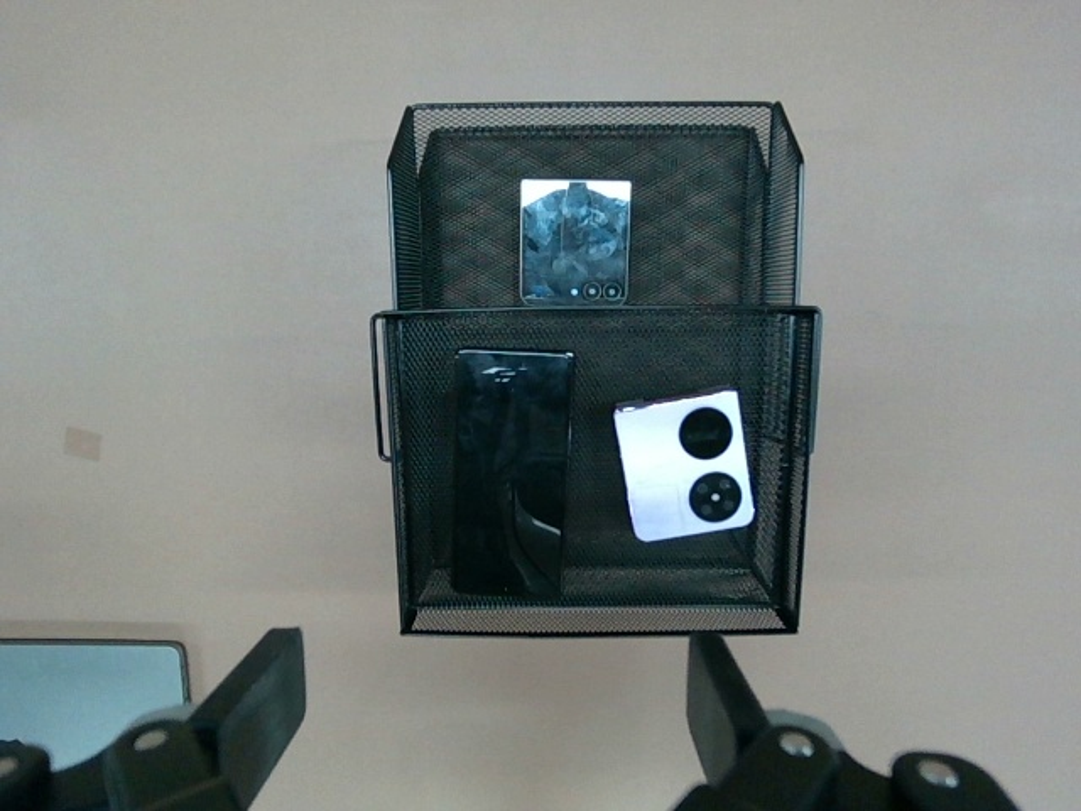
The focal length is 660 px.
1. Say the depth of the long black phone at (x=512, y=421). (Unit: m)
Depth: 0.393 meters.
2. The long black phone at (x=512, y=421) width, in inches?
It measures about 2.6 inches.
